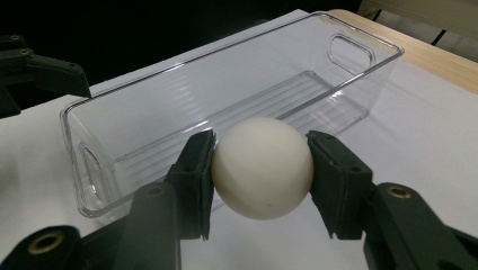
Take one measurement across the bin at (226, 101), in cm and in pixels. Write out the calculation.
True span ≈ 25.7 cm
Opposite edges: (72, 169), (395, 46)
Apparent span = √((395 − 72)² + (169 − 46)²) = 346 px
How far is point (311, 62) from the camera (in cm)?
29.8
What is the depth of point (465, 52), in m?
1.500
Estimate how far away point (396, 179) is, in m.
0.204
